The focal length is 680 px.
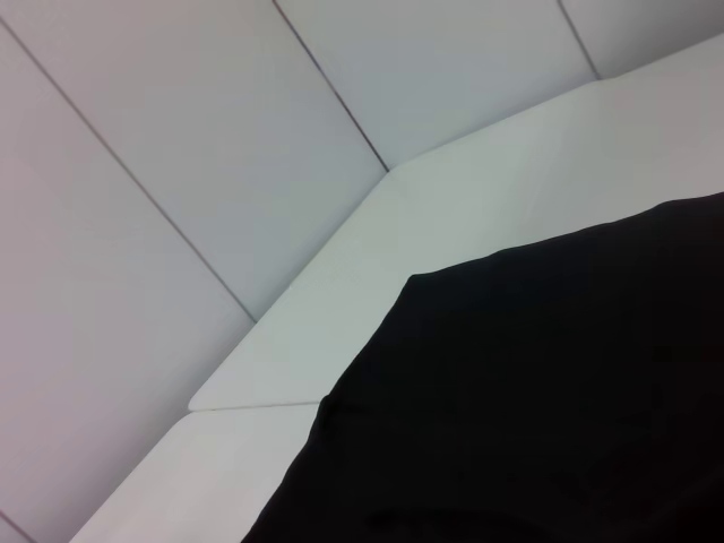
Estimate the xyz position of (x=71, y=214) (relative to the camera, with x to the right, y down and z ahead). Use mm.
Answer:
(-375, -75, 874)

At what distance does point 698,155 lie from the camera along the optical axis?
2.080 ft

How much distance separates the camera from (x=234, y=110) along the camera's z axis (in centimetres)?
105.6

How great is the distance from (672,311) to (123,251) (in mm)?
693

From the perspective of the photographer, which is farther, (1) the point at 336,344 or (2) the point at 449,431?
(1) the point at 336,344

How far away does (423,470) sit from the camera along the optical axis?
48.7 cm

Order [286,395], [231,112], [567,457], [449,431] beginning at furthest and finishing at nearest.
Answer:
[231,112] > [286,395] > [449,431] > [567,457]

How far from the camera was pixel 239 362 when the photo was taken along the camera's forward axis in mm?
918

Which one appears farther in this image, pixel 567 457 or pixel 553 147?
pixel 553 147

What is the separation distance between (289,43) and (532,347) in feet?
2.619

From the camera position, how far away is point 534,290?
0.604 meters

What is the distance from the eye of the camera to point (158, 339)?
0.935 metres

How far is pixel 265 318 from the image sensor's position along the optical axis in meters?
1.005

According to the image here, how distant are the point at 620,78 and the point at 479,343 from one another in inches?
21.37

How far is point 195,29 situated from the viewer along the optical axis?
1.023 metres

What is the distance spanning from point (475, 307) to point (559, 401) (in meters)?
0.186

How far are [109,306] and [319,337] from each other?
0.290m

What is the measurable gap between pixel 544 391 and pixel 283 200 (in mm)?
703

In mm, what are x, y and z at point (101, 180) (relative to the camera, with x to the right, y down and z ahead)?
(-350, -122, 903)

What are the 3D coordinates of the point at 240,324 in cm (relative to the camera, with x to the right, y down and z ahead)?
(-19.2, 7.6, 102.3)

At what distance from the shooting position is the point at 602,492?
380 mm

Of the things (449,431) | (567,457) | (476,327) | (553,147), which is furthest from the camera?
(553,147)

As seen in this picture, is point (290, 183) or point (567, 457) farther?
point (290, 183)
